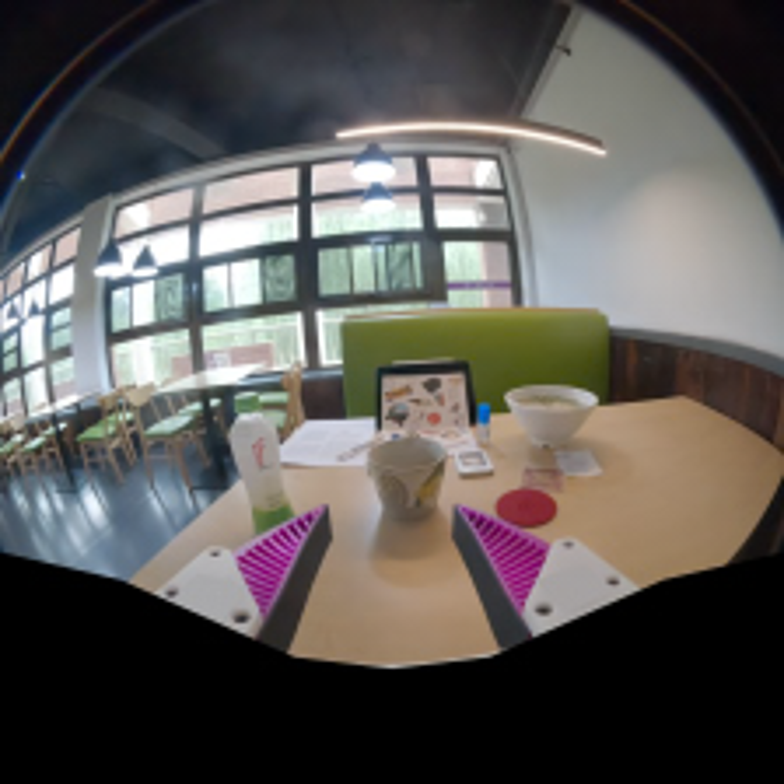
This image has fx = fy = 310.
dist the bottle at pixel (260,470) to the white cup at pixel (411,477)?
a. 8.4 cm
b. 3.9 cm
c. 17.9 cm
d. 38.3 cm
c. 17.9 cm
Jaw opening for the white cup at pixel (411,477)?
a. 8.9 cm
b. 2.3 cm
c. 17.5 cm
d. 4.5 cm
a. 8.9 cm
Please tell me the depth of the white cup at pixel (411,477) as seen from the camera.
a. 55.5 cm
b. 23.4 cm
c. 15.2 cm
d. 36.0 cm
d. 36.0 cm
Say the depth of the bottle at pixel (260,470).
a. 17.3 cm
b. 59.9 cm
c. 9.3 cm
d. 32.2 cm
d. 32.2 cm
